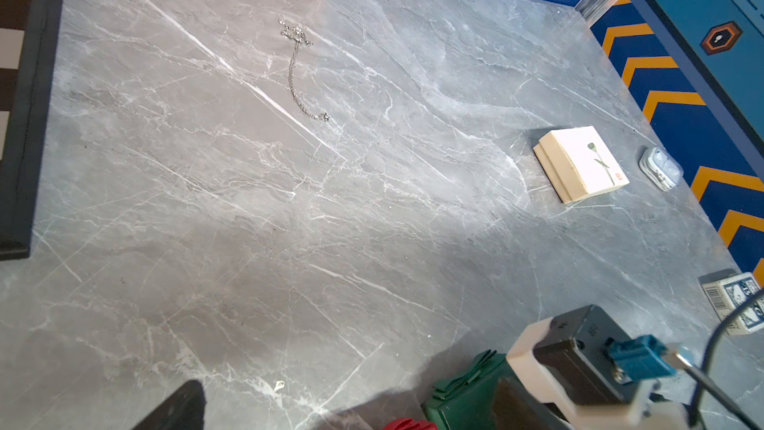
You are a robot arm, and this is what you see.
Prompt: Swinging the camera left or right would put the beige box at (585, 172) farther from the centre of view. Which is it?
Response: Left.

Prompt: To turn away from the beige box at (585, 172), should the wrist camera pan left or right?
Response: Left.

